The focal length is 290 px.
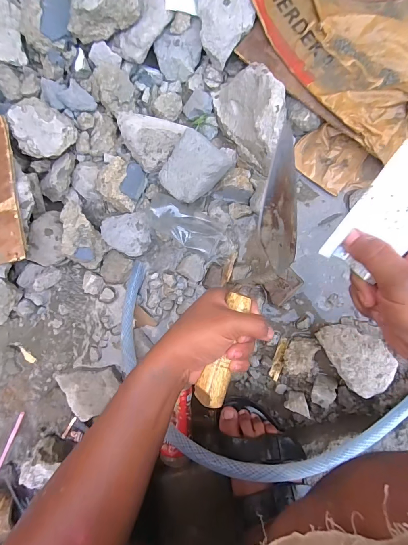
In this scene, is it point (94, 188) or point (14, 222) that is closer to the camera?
point (14, 222)

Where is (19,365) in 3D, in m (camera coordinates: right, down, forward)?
(-0.346, 0.175, 0.543)

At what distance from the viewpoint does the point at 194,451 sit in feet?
1.30

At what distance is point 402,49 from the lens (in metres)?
0.43

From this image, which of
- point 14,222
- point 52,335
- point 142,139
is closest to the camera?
point 14,222

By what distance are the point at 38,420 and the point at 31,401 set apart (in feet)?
0.14

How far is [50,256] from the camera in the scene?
0.51m

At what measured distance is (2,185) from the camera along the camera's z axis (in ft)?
1.49

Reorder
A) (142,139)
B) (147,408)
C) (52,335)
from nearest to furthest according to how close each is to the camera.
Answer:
1. (147,408)
2. (142,139)
3. (52,335)

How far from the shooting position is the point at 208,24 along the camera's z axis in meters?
0.46

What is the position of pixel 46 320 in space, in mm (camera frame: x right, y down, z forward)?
(-294, 90, 540)

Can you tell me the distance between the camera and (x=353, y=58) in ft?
1.47

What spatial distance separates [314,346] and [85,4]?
0.66 m

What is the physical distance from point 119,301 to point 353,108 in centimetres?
48.6

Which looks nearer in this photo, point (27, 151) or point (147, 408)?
point (147, 408)

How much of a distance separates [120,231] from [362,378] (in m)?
0.45

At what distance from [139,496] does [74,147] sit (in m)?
0.53

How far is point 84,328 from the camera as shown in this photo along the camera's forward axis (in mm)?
532

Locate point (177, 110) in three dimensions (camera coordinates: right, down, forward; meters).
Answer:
(-0.047, -0.292, 0.520)

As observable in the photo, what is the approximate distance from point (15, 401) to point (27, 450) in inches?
3.76

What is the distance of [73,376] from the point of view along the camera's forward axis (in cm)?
51.3

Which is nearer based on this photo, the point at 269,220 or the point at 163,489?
the point at 269,220

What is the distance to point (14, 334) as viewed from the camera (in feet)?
1.83
